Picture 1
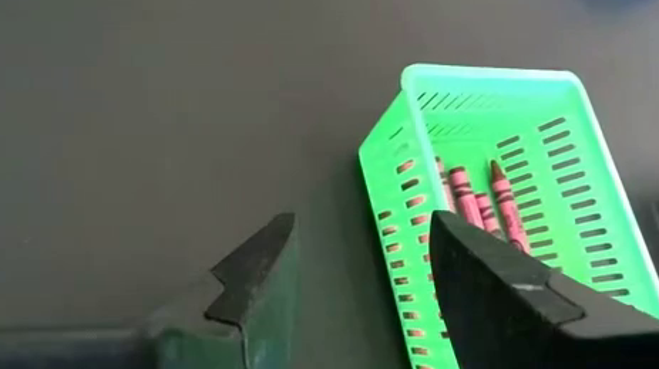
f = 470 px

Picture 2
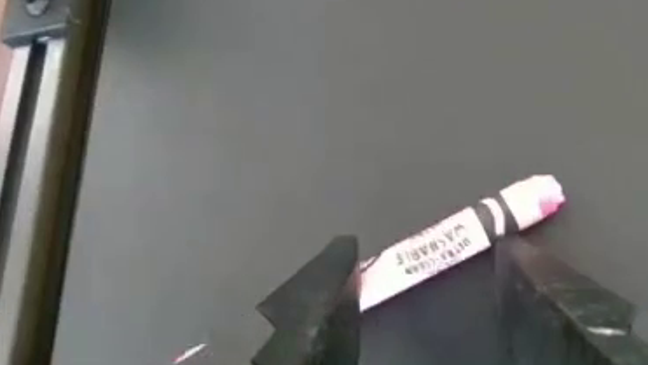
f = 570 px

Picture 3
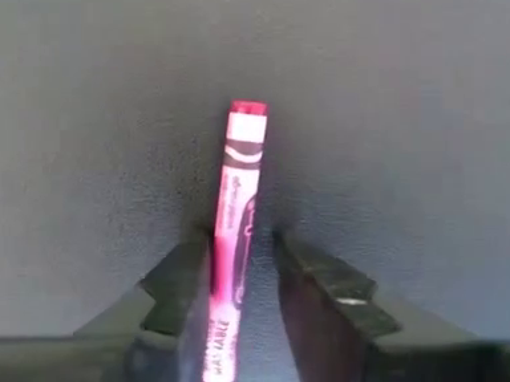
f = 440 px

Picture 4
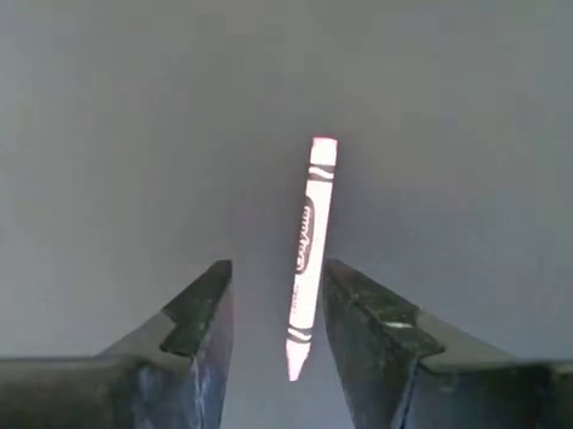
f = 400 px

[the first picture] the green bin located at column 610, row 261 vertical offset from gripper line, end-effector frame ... down 6.1 centimeters
